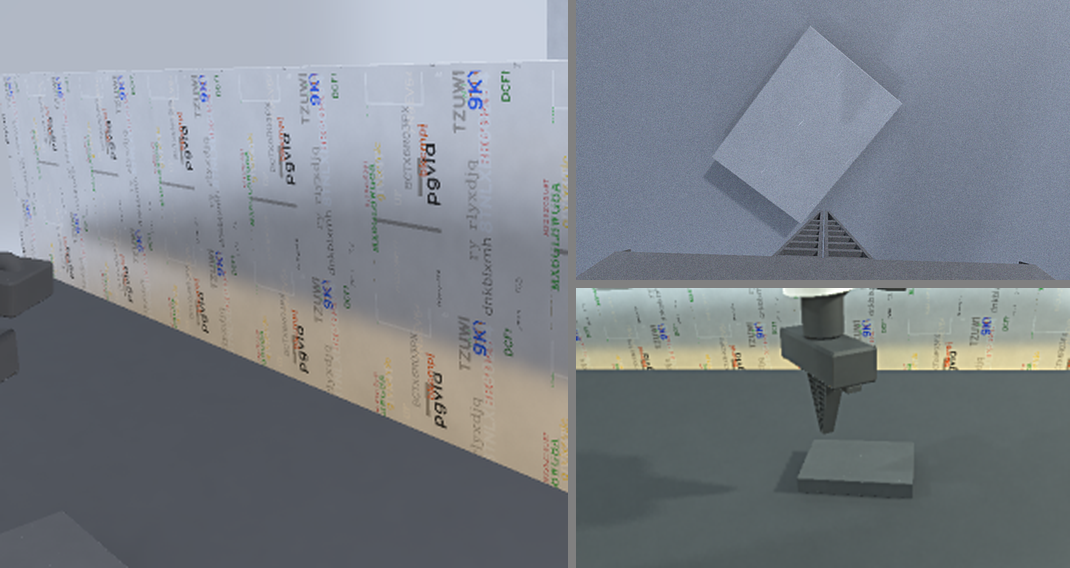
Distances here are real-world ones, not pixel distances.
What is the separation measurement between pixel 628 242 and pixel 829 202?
201mm

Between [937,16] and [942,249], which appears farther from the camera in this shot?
[942,249]

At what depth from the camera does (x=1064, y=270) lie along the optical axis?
241 mm

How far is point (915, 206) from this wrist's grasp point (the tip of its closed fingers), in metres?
0.120

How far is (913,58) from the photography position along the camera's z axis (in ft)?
0.694

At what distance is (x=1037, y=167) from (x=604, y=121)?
0.396m

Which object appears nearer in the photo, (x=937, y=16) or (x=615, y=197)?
(x=937, y=16)

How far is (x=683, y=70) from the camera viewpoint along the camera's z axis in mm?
214

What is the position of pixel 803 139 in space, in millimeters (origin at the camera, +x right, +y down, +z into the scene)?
(-17, 0, 202)

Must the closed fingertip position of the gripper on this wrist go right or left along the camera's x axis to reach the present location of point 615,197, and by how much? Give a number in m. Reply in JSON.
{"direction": "left", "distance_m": 0.197}

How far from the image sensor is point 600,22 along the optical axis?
20.9cm

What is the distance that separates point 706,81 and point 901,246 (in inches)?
9.32

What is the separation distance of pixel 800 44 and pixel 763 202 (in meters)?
0.146

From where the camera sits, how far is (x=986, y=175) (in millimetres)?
227

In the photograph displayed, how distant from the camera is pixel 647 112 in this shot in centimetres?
22.0

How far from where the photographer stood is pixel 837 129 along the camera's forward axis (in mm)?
200

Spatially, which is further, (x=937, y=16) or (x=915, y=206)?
(x=915, y=206)

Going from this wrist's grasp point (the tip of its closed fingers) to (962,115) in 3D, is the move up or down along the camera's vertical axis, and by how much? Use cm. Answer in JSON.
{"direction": "up", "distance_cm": 7.1}

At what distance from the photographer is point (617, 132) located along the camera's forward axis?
223mm

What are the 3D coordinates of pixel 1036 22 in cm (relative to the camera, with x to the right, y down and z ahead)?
(17.9, -9.8, 20.6)

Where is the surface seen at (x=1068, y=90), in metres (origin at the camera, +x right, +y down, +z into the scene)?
(0.215, -0.043, 0.214)

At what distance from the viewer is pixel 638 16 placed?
208mm

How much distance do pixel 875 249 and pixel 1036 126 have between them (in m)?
0.185

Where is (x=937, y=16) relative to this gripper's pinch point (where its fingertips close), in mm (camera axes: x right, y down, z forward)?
(95, -153, 56)

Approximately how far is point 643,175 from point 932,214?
0.900 feet
